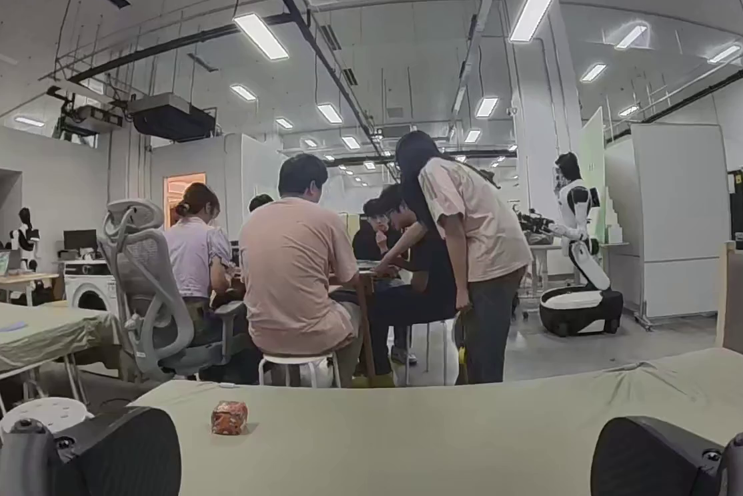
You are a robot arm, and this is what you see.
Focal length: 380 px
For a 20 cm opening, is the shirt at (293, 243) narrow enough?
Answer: no
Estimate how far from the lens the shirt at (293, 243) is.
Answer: 1451 mm
